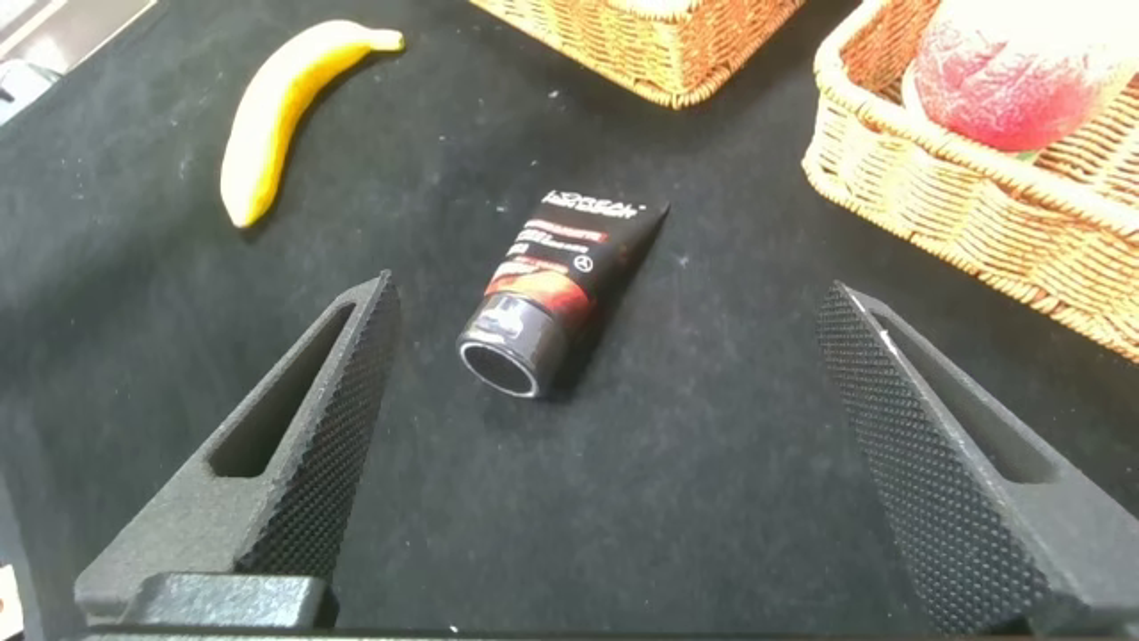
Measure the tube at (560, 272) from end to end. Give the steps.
Real span: about 12.0 cm
Edges: (485, 382), (609, 202)
Span in pixels = sqrt((609 - 485)^2 + (382 - 202)^2) = 219 px
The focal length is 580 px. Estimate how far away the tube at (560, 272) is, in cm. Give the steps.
Depth = focal length * real span / span in pixels = 580 * 12.0 / 219 = 31.8 cm
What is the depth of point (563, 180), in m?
0.346
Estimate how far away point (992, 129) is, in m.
0.202
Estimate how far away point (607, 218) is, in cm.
30.8
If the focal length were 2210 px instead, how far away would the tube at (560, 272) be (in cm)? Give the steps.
Depth = focal length * real span / span in pixels = 2210 * 12.0 / 219 = 121.1 cm
